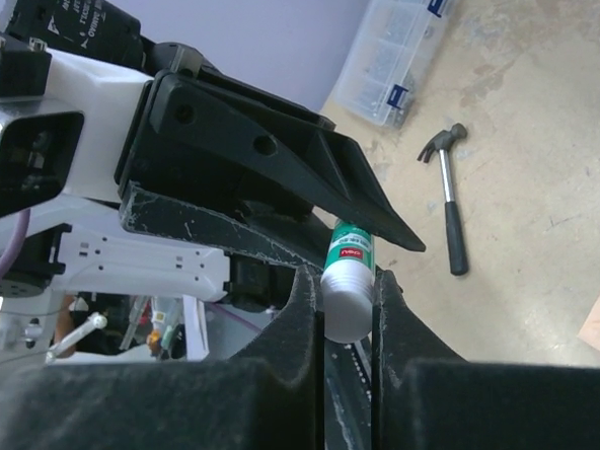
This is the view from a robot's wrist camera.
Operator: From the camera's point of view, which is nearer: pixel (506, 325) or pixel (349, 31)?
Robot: Pixel (506, 325) is closer.
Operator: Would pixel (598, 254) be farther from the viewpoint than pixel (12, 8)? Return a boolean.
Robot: True
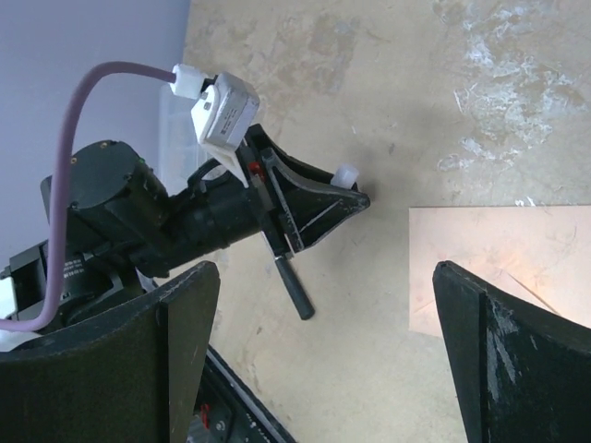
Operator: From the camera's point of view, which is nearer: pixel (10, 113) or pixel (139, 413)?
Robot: Pixel (139, 413) is closer.
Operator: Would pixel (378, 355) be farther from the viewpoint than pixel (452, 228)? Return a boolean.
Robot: True
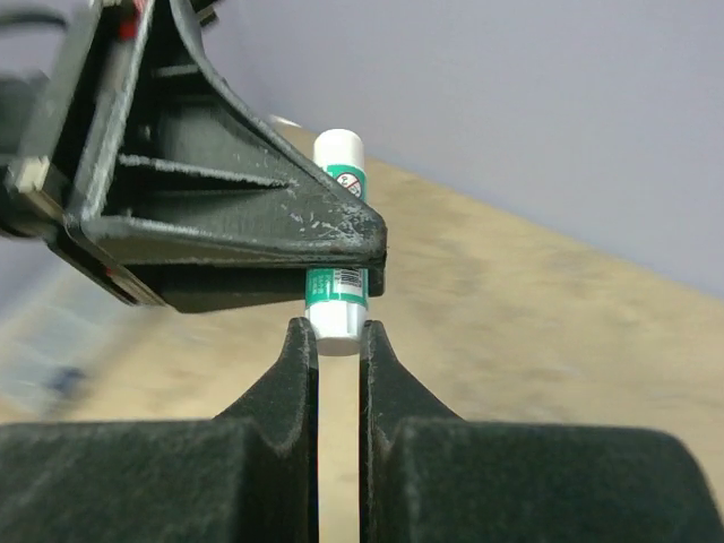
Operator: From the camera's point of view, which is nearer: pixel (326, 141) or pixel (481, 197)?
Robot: Pixel (326, 141) is closer.
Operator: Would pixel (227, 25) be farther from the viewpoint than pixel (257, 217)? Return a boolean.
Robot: True
